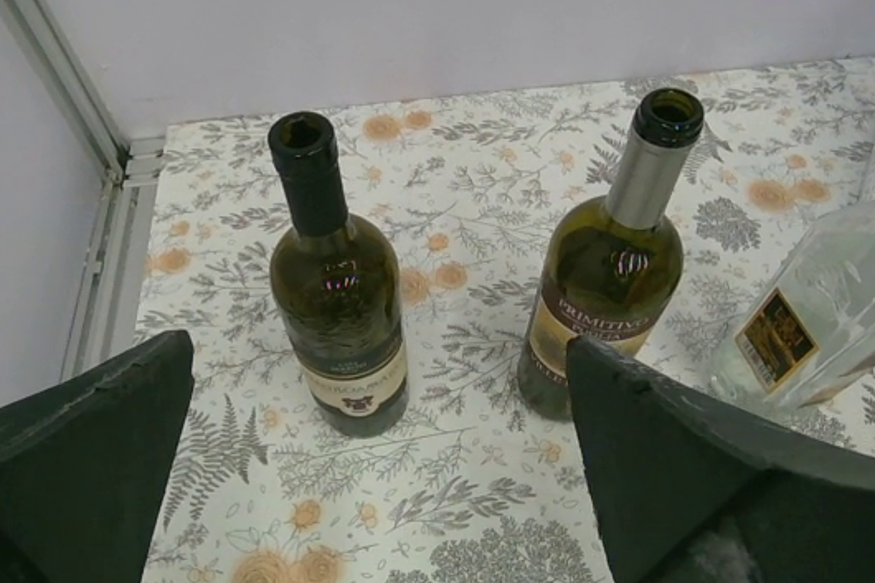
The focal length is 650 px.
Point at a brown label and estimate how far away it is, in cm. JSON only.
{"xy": [775, 342], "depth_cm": 41.5}
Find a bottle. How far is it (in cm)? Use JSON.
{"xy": [614, 255], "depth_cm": 34.0}
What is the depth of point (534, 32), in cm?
65.1
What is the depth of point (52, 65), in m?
0.605
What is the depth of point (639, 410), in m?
0.105
